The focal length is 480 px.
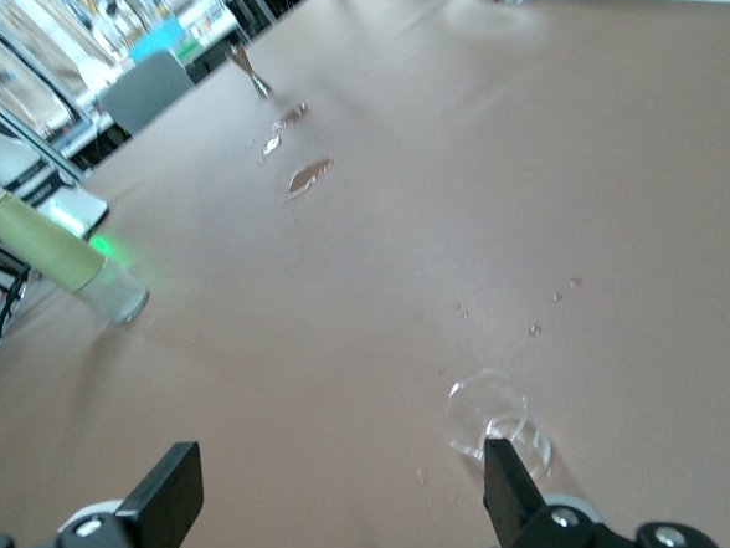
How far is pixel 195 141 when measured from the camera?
1.245 meters

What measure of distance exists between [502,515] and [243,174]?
83.8 centimetres

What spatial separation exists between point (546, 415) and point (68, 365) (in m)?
0.734

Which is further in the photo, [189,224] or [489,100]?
[189,224]

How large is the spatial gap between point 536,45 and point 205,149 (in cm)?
79.3

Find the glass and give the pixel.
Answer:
[492,418]

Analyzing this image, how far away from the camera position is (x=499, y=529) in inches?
5.20

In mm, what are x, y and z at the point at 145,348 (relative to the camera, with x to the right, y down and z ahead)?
(-294, 100, 651)

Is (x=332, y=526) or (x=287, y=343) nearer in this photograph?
(x=332, y=526)

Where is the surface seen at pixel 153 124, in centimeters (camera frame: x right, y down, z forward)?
(-75.1, -52.9, 171.0)

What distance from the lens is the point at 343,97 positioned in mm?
870

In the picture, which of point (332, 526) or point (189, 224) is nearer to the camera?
point (332, 526)

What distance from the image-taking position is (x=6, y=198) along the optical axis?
62.1 centimetres

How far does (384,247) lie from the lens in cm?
50.9

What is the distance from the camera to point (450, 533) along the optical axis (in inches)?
11.38

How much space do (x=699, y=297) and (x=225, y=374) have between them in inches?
17.06

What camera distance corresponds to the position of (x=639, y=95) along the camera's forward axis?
1.458 ft

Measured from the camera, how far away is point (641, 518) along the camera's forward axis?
0.793 ft
